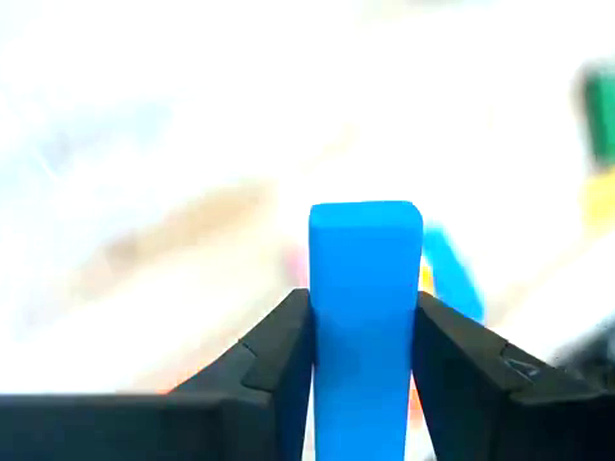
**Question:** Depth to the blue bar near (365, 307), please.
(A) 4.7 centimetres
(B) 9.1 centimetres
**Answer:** B

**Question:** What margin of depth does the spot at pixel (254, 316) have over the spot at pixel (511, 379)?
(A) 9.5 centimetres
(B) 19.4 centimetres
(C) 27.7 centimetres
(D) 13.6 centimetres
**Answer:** B

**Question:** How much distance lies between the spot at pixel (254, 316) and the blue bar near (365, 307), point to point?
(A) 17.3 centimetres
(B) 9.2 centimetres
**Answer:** A

